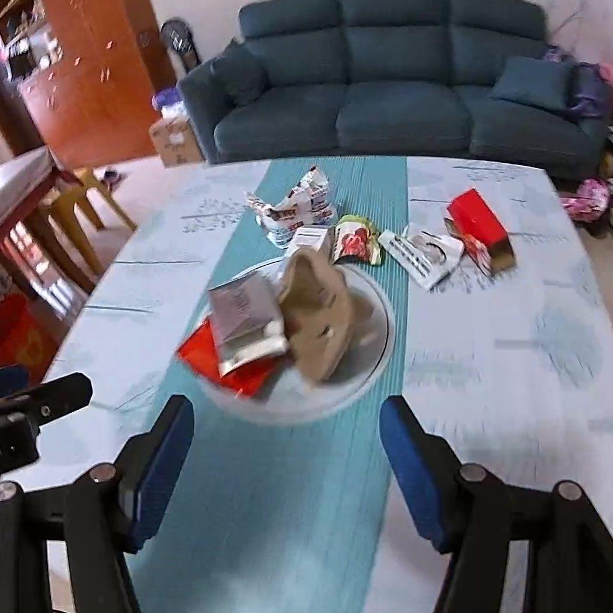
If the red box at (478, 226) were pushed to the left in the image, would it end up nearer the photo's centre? Yes.
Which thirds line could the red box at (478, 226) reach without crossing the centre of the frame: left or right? Right.
